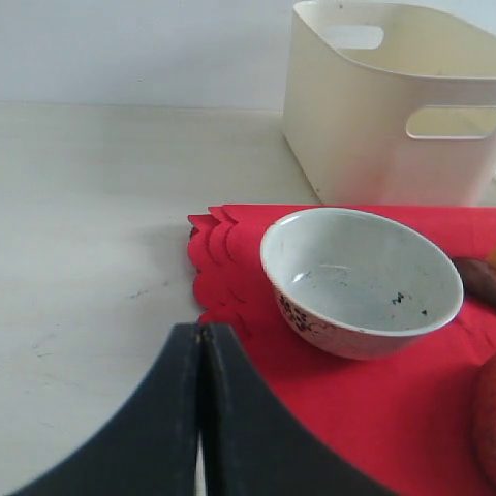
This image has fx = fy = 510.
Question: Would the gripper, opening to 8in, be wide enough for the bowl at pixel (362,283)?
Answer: yes

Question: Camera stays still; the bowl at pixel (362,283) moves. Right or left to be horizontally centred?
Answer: left

